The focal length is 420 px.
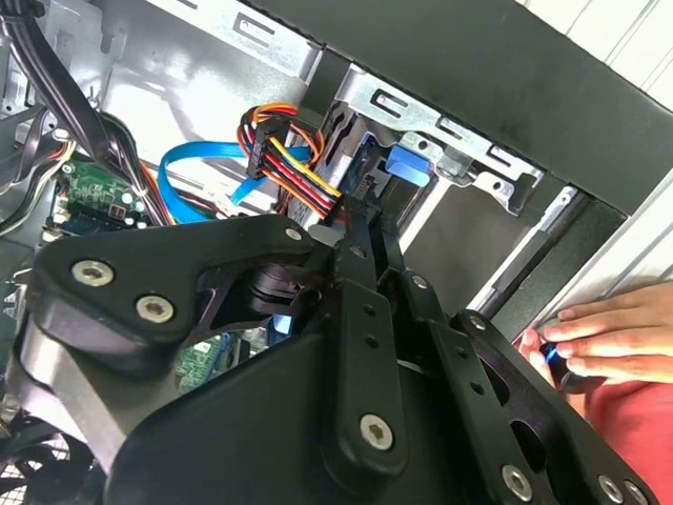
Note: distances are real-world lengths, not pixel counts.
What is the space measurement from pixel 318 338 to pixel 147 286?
0.114 feet

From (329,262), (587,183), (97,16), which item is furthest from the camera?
(97,16)

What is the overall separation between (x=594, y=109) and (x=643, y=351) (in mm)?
317

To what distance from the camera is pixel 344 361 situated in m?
0.074

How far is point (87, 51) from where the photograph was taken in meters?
0.217

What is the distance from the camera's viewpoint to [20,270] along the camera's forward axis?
0.311 m

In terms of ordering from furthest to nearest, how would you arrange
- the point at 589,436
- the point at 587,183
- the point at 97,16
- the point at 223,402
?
the point at 97,16, the point at 587,183, the point at 589,436, the point at 223,402

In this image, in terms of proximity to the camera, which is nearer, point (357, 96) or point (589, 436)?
point (589, 436)

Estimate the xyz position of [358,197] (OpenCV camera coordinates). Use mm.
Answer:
(10, -22, 171)

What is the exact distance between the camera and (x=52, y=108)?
16.9 cm

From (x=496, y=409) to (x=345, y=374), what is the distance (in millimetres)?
32

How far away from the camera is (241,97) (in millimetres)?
293

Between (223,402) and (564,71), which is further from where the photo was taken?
(564,71)

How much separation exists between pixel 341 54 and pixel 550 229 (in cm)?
10.6

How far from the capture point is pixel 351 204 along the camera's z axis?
153 mm

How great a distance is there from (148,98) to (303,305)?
24.3 cm

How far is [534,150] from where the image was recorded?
0.466 ft

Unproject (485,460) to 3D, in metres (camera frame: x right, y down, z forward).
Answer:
(0.024, 0.033, 0.066)

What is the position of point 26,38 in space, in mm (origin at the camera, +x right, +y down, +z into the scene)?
(-113, -78, 151)

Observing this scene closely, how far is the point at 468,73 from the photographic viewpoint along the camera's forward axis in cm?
12.8

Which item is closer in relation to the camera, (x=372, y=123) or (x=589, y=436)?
(x=589, y=436)

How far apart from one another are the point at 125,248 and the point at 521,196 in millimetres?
140

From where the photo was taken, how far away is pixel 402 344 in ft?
0.362
